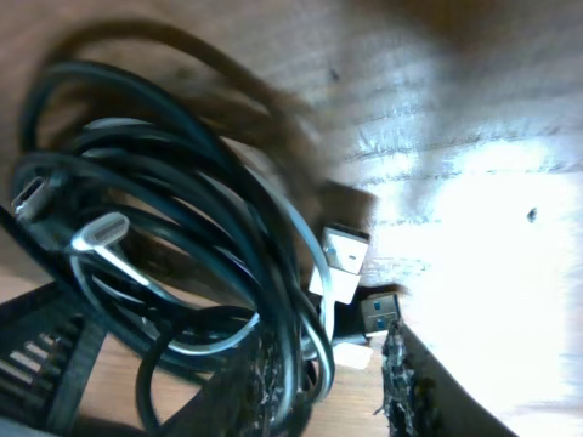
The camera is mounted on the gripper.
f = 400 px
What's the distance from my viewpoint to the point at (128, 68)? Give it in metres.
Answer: 0.105 metres
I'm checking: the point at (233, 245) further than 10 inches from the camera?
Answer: no
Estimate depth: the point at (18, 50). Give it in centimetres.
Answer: 11.2 centimetres
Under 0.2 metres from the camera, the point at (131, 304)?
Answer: yes
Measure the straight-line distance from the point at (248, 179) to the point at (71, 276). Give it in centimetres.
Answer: 8.4 centimetres
